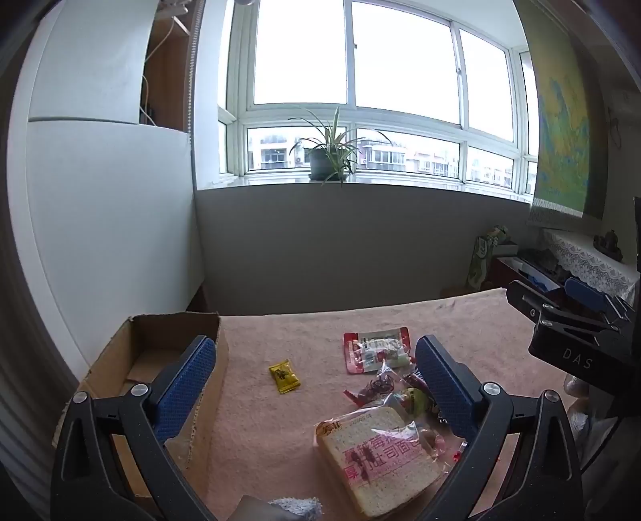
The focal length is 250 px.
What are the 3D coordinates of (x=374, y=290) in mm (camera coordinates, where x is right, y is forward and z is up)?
(232, 952, -95)

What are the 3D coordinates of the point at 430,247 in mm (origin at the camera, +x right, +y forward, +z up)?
(457, 905, 75)

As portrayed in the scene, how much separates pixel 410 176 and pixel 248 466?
1.72 m

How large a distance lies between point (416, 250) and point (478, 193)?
0.38 metres

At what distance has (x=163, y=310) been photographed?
0.53 metres

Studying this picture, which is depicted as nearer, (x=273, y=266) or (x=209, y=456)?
(x=209, y=456)

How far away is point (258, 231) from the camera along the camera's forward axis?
81.3cm

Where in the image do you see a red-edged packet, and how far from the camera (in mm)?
[377,349], 332 mm

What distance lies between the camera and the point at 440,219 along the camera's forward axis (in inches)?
33.93

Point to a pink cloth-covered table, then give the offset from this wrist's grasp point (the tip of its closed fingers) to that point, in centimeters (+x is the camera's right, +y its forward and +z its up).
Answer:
(321, 329), offset (0.9, 26.3, -6.8)

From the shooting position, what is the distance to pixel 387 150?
147.5 centimetres

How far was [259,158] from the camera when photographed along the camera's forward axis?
56.04 inches

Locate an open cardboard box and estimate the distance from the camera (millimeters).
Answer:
[152,361], 293 millimeters

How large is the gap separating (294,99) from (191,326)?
4.888 ft

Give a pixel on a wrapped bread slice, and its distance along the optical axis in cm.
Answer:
[377,465], 15.6 cm

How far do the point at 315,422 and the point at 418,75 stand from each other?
1.98 meters

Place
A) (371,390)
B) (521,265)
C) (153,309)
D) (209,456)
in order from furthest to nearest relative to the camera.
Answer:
(521,265) > (153,309) > (371,390) > (209,456)

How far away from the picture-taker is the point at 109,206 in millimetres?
320

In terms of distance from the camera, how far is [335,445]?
0.585 ft

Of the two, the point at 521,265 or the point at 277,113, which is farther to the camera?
the point at 277,113

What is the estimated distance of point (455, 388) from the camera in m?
0.07

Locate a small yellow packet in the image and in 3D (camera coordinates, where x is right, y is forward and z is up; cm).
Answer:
(285, 377), at (-4.0, 29.3, -14.2)
